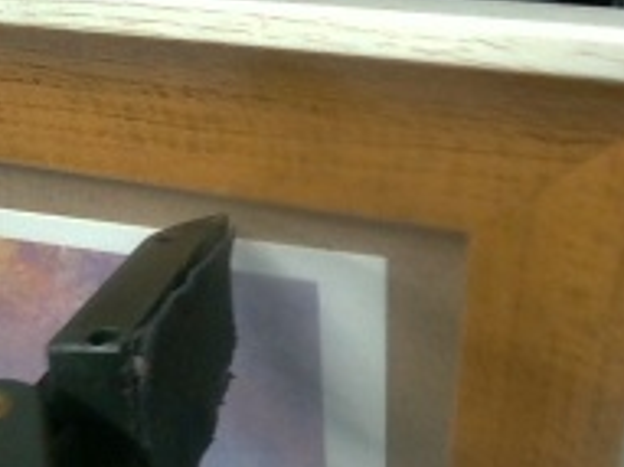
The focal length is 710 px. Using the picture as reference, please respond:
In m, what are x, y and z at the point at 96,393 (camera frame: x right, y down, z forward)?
(-0.021, 0.016, 0.072)

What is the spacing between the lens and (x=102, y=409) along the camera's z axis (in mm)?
72

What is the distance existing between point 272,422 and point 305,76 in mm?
62

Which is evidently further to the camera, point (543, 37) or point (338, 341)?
point (338, 341)

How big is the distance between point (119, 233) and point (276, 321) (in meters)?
0.030

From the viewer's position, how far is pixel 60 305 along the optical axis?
0.134 m

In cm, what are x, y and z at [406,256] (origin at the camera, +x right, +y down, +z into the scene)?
(1.3, 0.3, 9.3)

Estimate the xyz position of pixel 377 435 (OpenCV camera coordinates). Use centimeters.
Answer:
(1.0, 3.1, 10.9)

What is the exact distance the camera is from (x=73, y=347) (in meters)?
0.071

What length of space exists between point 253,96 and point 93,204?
1.55 inches

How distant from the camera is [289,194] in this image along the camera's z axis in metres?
0.096

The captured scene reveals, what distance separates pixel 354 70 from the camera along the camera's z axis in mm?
82

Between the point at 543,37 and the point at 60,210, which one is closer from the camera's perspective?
the point at 543,37

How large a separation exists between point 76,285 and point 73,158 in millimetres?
27

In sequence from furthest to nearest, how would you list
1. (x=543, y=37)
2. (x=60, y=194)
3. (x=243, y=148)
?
(x=60, y=194) > (x=243, y=148) > (x=543, y=37)

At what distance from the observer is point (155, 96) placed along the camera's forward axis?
9.7cm

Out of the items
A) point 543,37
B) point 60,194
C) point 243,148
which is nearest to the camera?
point 543,37

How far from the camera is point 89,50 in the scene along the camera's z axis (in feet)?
0.315

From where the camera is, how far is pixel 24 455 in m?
0.063

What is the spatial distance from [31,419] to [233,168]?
0.043m

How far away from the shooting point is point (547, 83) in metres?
0.073
